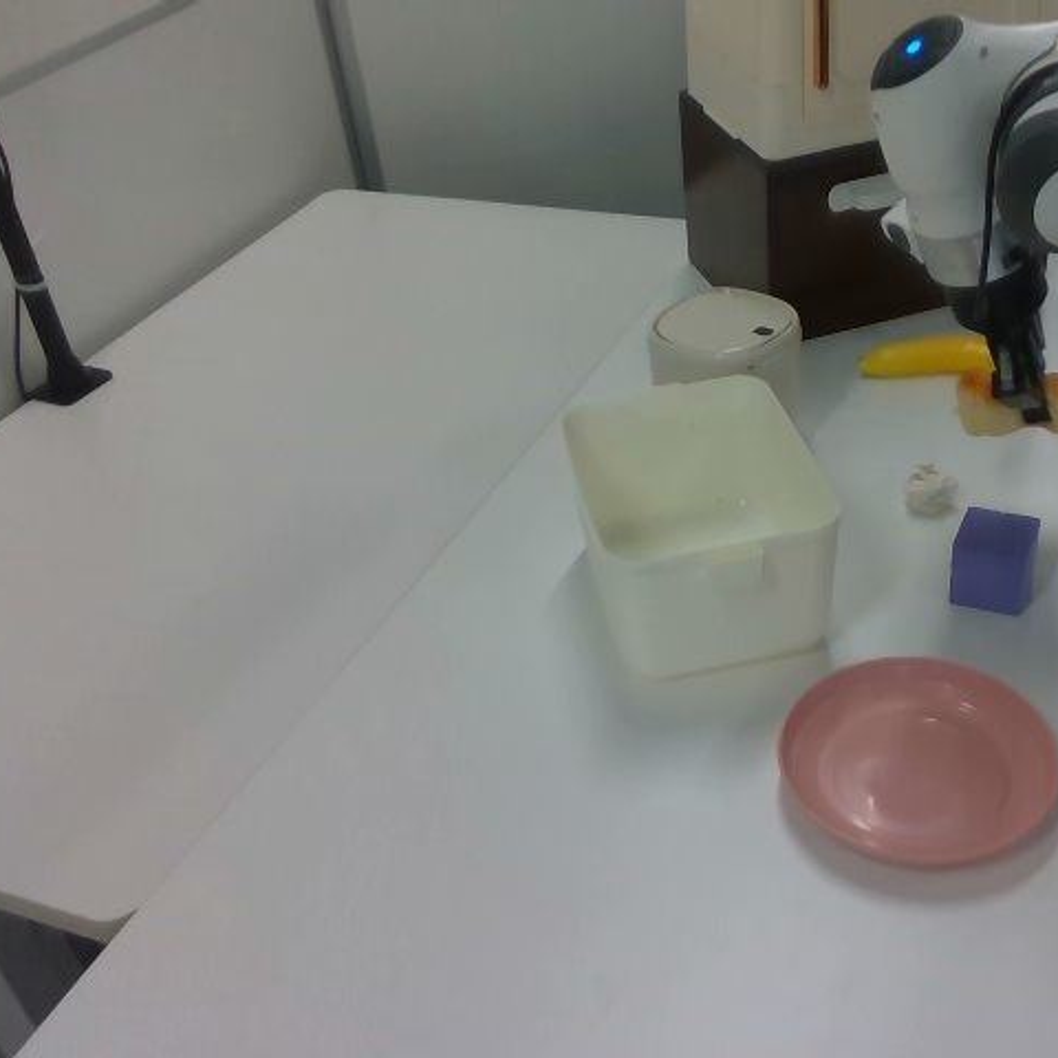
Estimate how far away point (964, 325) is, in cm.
105.8
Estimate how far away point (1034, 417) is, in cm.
113.4
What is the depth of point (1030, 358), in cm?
108.1
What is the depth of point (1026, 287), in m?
1.022
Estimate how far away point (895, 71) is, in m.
0.911
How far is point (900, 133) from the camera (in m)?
0.923
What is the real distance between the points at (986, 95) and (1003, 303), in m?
0.169
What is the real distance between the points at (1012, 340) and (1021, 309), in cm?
2.8
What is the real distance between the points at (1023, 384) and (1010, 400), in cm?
2.7
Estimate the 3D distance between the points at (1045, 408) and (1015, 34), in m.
0.332
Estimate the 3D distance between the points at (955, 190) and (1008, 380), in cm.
17.6
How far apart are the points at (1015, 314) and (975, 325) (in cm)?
3.2
